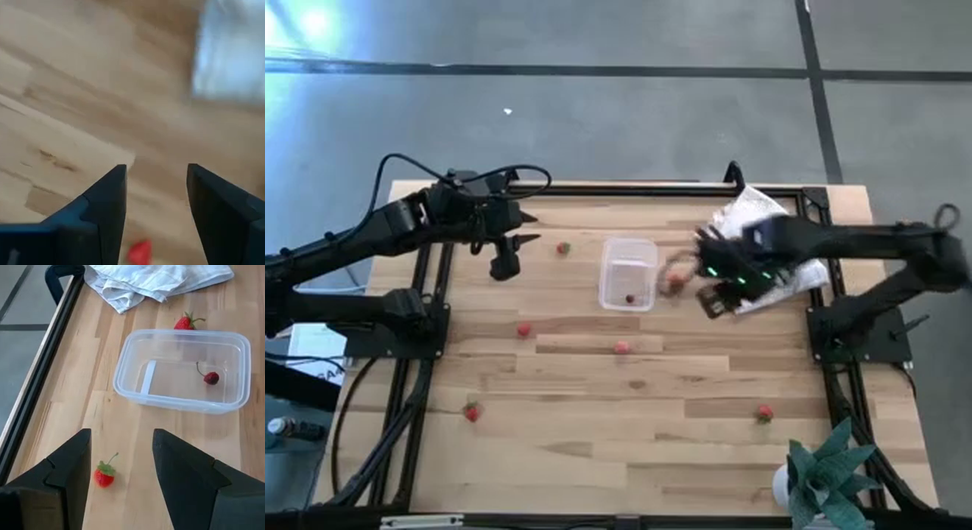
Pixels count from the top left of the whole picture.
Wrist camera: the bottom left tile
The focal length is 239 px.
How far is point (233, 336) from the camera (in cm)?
35.2
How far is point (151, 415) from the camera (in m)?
0.354
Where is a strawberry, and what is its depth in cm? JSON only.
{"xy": [103, 475], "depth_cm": 31.5}
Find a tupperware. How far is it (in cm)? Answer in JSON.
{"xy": [184, 370], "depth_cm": 37.8}
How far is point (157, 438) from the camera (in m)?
0.100
